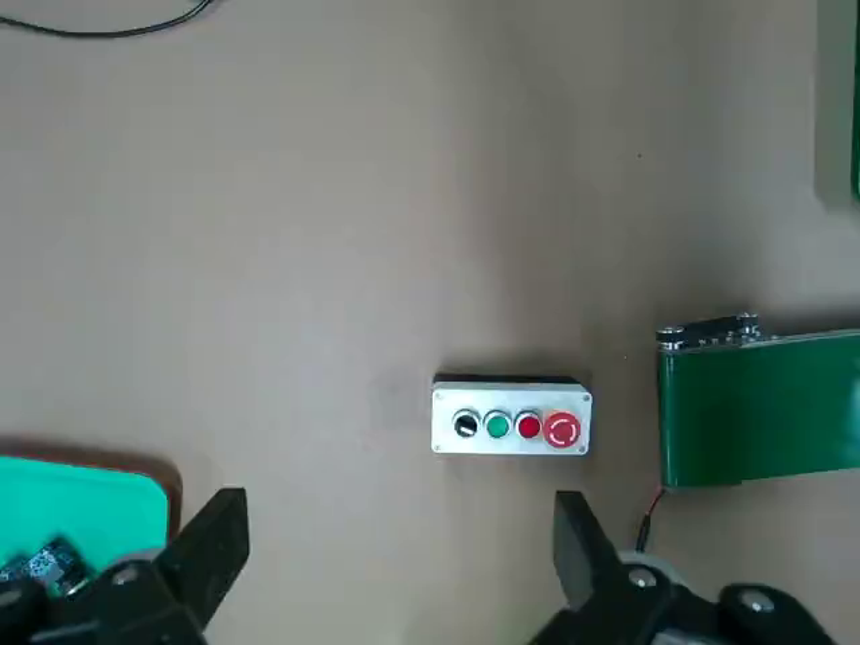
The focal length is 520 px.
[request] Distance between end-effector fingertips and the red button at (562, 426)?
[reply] 41.2 cm.
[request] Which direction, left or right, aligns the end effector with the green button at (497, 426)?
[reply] Right.
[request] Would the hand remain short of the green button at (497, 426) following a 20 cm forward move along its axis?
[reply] Yes.
